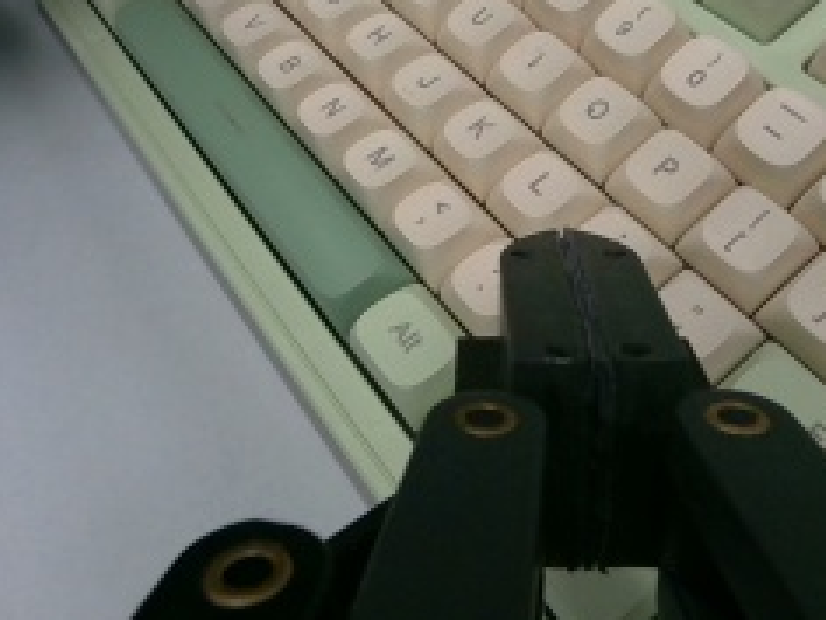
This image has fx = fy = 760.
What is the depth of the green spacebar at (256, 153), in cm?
15.8
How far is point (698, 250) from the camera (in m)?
0.133
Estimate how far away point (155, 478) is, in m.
0.159
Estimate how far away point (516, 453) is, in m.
0.064
